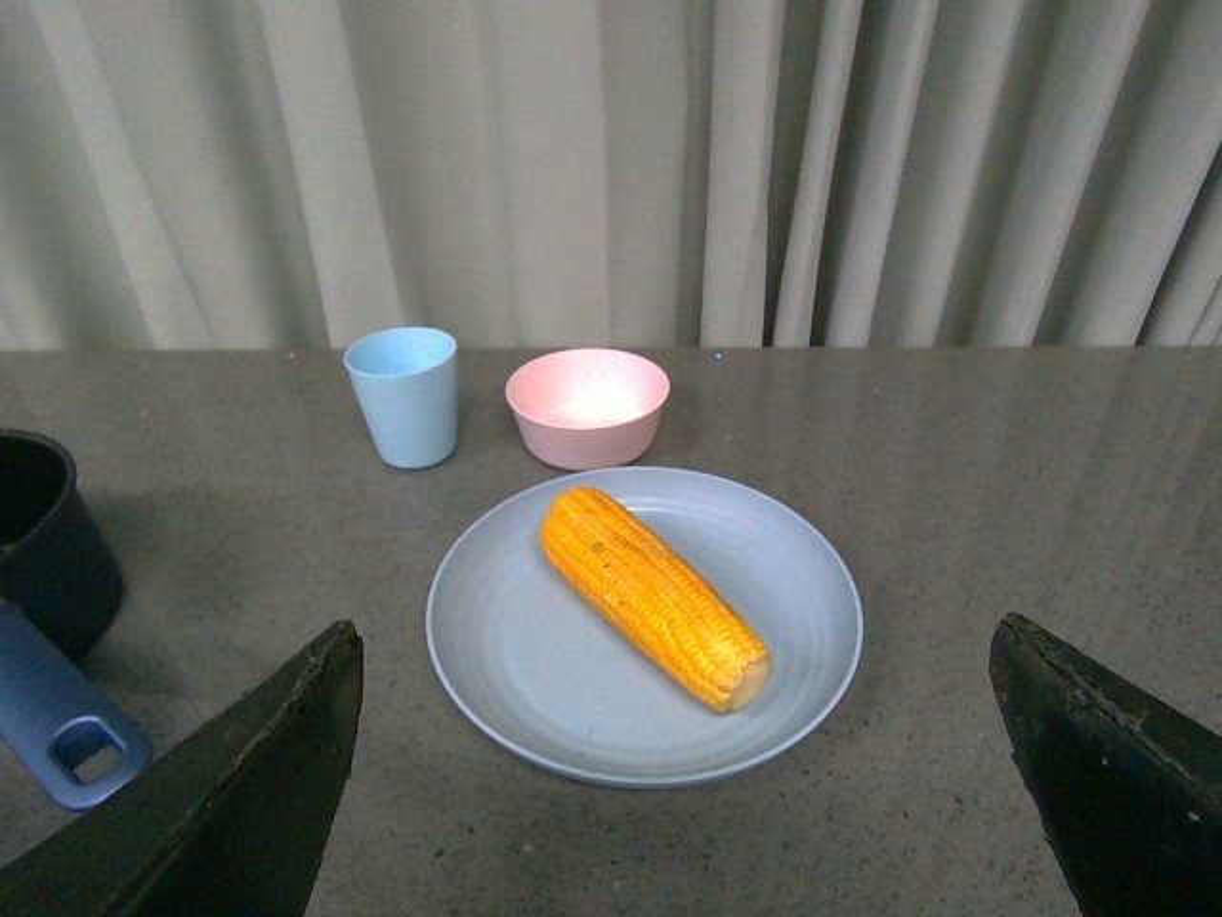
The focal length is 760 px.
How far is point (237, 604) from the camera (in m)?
0.43
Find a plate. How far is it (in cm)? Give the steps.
Pixel: (527, 660)
Opposite edges: (426, 627), (862, 627)
Size in the image = 862 - 426 = 436 px
Actual size ≈ 21.6 cm
Depth = focal length × actual size / size in the image = 760 × 21.6 / 436 = 37.7 cm
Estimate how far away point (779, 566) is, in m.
0.44
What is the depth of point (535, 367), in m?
0.59
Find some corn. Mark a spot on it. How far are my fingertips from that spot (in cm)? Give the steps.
Where the fingertips would meet: pixel (671, 638), depth ≈ 10.0 cm
Corn: pixel (617, 562), depth ≈ 38.7 cm
Ahead = object depth - fingertip depth = 38.7 - 10.0 = 28.7 cm
Right of the fingertips ≈ -0.5 cm
Down from the fingertips ≈ 2.6 cm
Total distance = √(ahead² + right² + down²) = √(28.7² + (-0.5)² + 2.6²) = 28.8 cm
